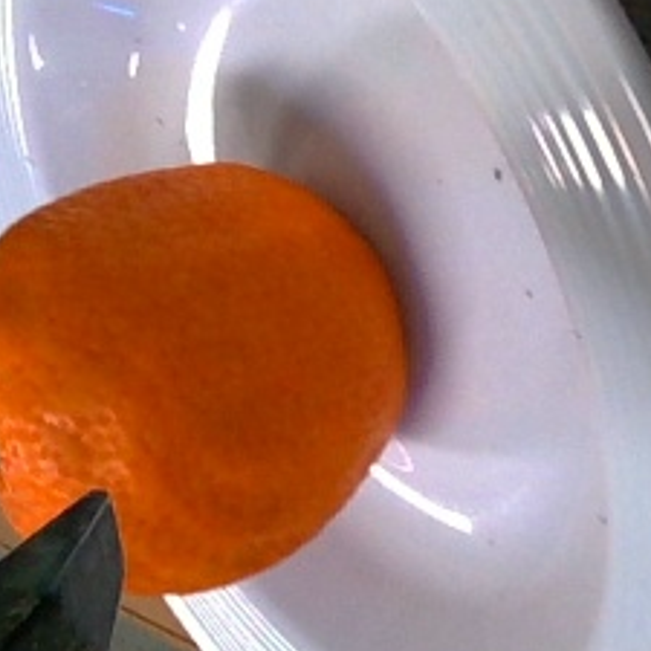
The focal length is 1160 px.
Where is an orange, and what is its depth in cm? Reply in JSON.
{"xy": [175, 342], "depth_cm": 16.8}
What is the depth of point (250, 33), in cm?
19.8
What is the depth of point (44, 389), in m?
0.167
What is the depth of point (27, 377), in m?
0.168
